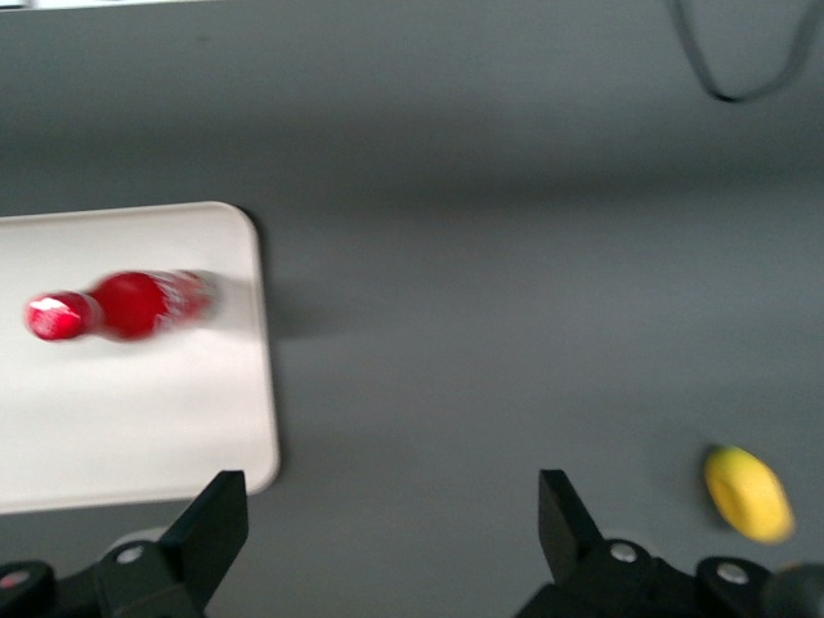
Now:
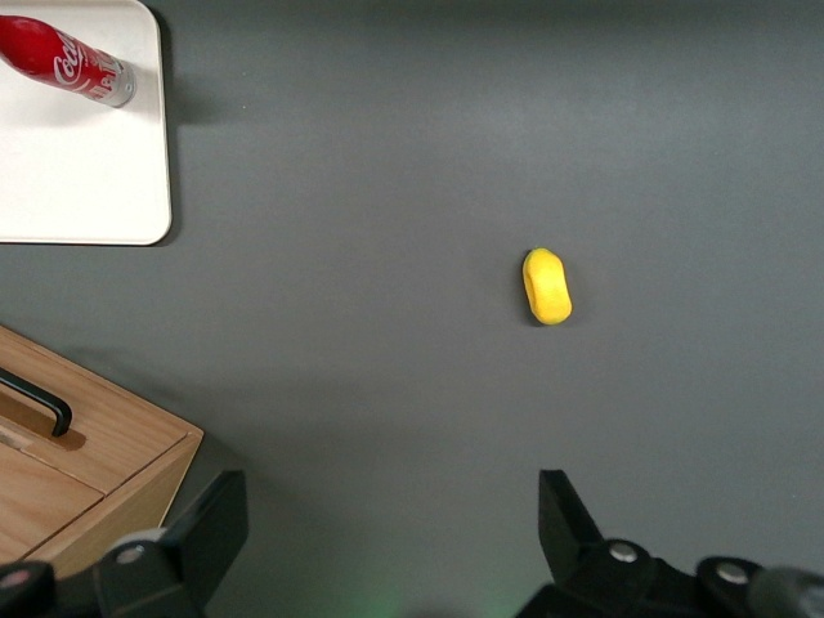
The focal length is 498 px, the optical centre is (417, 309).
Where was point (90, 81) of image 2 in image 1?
[186, 320]
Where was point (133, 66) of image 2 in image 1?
[219, 277]
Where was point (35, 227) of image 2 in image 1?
[97, 482]
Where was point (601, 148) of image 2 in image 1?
[780, 321]
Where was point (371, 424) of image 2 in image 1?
out of view
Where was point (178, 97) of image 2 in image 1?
[277, 308]
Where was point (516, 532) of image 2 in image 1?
out of view
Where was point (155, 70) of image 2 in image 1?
[248, 279]
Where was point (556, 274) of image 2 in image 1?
[766, 484]
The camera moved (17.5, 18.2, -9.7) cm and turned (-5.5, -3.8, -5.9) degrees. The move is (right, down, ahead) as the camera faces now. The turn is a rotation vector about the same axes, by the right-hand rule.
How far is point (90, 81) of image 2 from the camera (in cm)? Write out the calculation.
Match in image 1: (186, 320)
Lens distortion: small
Without the rotation = (186, 320) rotated by (5.5, 3.8, 5.9) degrees = (227, 251)
Shift in y = 251 − 81 = 170 px
Pixels from centre = 251 − 309 = -58 px
Depth = (focal length × move down − pixels from centre × move ahead) ÷ shift = (498 × 18.2 − (-58) × (-9.7)) ÷ 170 = (9063.6 − 562.6) ÷ 170 = 8501 ÷ 170 = 50.0 cm
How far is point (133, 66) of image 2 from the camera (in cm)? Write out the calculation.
Match in image 1: (219, 277)
Lens distortion: small
Without the rotation = (219, 277) rotated by (5.5, 3.8, 5.9) degrees = (261, 212)
Shift in y = 212 − 66 = 146 px
Pixels from centre = 212 − 309 = -97 px
Depth = (focal length × move down − pixels from centre × move ahead) ÷ shift = (498 × 18.2 − (-97) × (-9.7)) ÷ 146 = (9063.6 − 940.9) ÷ 146 = 8122.7 ÷ 146 = 55.6 cm
